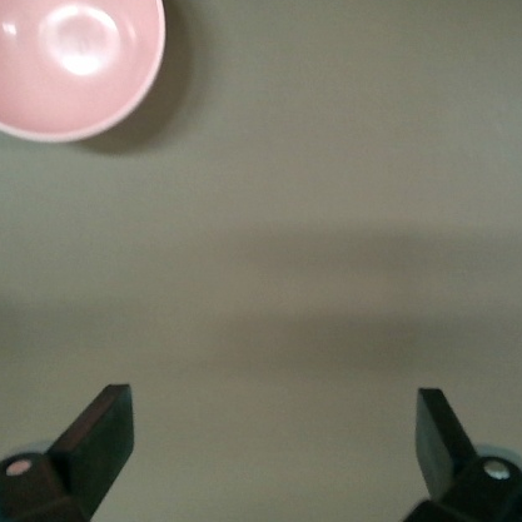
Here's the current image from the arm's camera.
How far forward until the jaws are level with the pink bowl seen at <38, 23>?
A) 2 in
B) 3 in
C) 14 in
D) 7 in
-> D
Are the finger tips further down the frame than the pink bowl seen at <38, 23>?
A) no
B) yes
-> B
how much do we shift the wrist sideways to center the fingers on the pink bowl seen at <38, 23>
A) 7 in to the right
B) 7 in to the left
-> B
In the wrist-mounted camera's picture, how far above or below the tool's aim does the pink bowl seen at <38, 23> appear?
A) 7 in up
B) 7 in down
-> A
